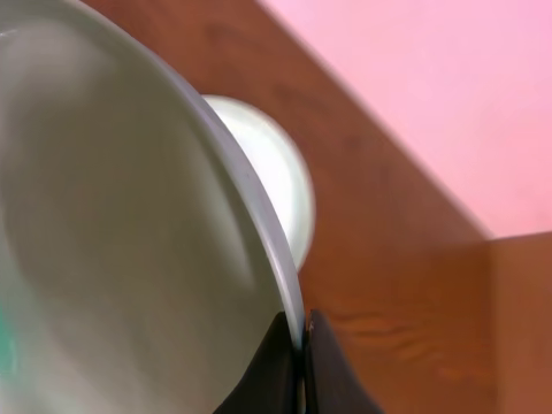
<question>What distance is the brown tabletop located at (400, 311) from the camera at?</question>
<answer>22.3 inches</answer>
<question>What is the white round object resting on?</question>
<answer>It is resting on a brown surface that looks like wood.</answer>
<question>camera to the pale plate located at (90, 230) distance pls</question>
<answer>4.7 inches</answer>
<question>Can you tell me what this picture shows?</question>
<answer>A blurry close-up shows dark gripper tips at the rim of a large greyish rounded object, with a white round item on a brown surface behind it and a pink area beyond.</answer>
<question>Taking depth into account, what's the distance between the point at (380, 361) and the point at (4, 178)?</question>
<answer>19.5 inches</answer>
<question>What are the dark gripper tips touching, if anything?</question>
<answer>They appear to be at the rim of the large greyish rounded object in the foreground.</answer>
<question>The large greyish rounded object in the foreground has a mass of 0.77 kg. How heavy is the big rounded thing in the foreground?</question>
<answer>0.77 kg</answer>
<question>The point at (506, 181) farther than the point at (4, 178) by?</question>
<answer>21.2 inches</answer>
